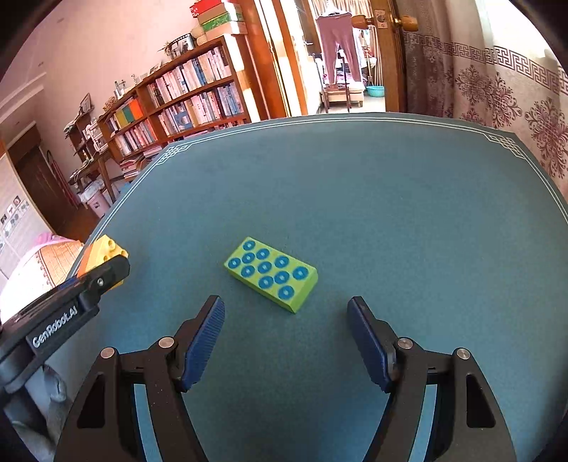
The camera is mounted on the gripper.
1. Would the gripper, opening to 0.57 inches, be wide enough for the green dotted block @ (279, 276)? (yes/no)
no
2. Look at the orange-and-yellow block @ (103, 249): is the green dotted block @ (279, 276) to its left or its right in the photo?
right
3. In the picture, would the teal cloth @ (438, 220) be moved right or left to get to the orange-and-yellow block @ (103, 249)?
left
